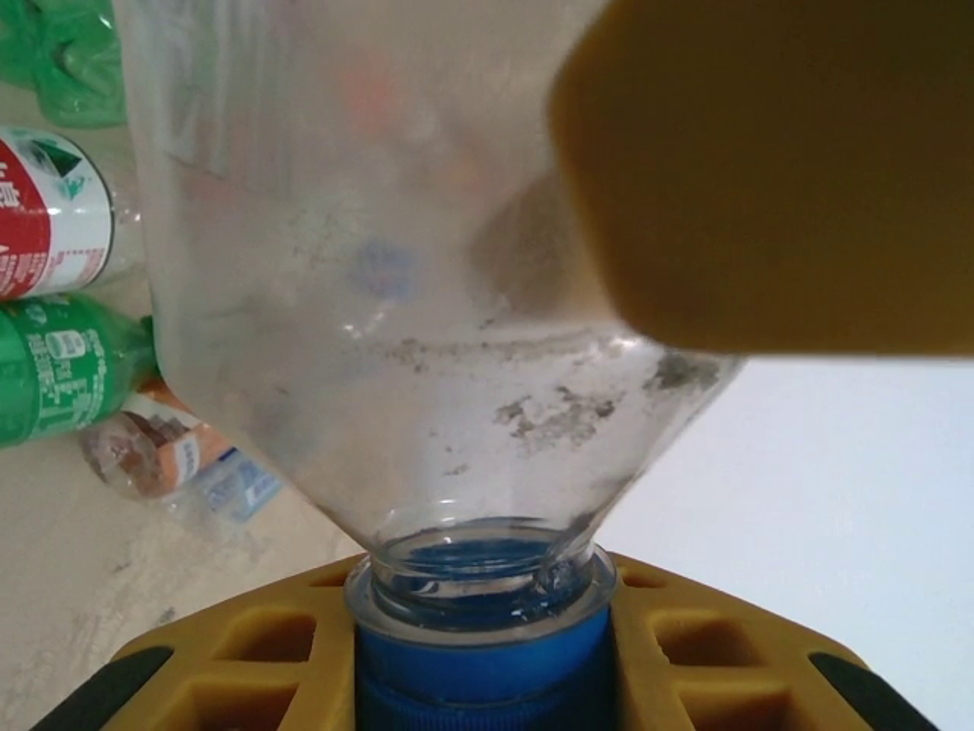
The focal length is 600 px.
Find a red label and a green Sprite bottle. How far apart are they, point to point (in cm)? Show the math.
Red label: at (25, 221), depth: about 20.0 cm
Green Sprite bottle: at (76, 357), depth: about 24.0 cm
Difference across the image: about 4.6 cm
Depth difference = 24.0 - 20.0 = 4.0 cm
Straight-line distance = sqrt(difference across the image^2 + depth difference^2) = sqrt(4.6^2 + 4.0^2) = 6.1 cm
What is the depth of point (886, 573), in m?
0.626
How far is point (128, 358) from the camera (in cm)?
27.1
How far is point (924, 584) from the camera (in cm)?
61.5
